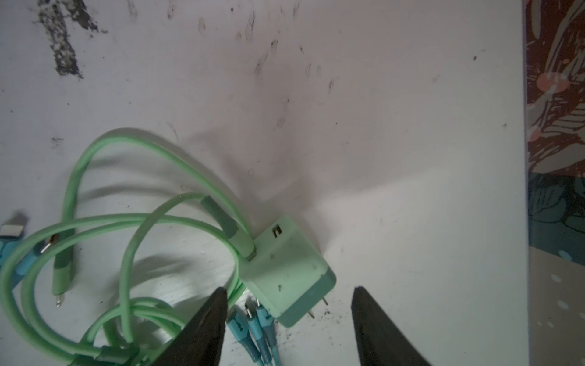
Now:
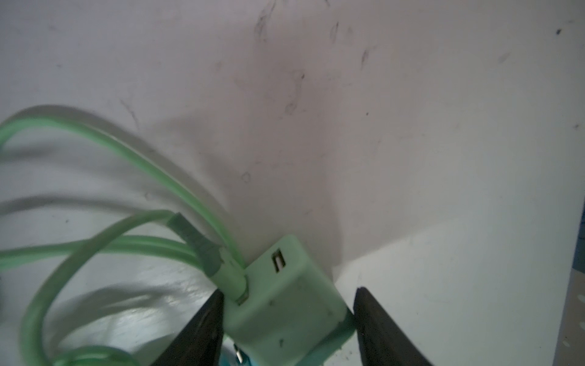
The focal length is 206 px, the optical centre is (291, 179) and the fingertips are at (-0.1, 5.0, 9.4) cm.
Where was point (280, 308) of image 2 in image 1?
[278, 260]
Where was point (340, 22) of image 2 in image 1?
[312, 63]
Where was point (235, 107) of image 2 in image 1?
[242, 123]
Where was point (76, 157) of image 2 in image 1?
[138, 162]
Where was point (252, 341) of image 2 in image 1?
[259, 285]
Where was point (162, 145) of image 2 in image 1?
[193, 151]
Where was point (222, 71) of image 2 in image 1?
[233, 100]
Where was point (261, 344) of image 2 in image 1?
[266, 288]
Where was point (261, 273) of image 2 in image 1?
[264, 240]
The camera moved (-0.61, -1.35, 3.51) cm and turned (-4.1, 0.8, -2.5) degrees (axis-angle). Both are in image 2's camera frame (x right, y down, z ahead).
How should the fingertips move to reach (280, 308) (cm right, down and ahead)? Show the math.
Same point in image 1: (278, 260)
Lens distortion: small
Without the rotation = (278, 260) rotated by (4.1, -0.8, 2.5) degrees = (272, 243)
Disparity in y = 243 − 308 = -65 px
Pixels from centre = 243 − 179 = 64 px
Depth = (focal length × move down − pixels from centre × move ahead) / disparity = (206 × (-1.35) − 64 × 3.51) / (-65) = (-278.1 − 224.64) / (-65) = -502.74 / (-65) = 7.7 cm
Right of the camera ≈ -0.4 cm
Down from the camera ≈ 4.5 cm
From the fingertips = (right, down, depth) − fingertips = (-0.4, 4.5, 7.7) − (-0.1, 5.0, 9.4) = (-0.3, -0.5, -1.7) cm
Is that point where the fingertips would close? maybe
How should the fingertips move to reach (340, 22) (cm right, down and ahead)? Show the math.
Same point in image 1: (312, 63)
Lens distortion: small
Without the rotation = (312, 63) rotated by (4.1, -0.8, 2.5) degrees = (316, 44)
Disparity in x = 316 − 340 = -24 px
Pixels from centre = 316 − 291 = 25 px
Depth = (focal length × move right − pixels from centre × move ahead) / disparity = (206 × (-0.61) − 25 × 3.51) / (-24) = (-125.66 − 87.75) / (-24) = -213.41 / (-24) = 8.9 cm
Right of the camera ≈ 2.1 cm
Down from the camera ≈ -6.4 cm
From the fingertips = (right, down, depth) − fingertips = (2.1, -6.4, 8.9) − (-0.1, 5.0, 9.4) = (2.2, -11.4, -0.5) cm
Is that point where the fingertips would close? no
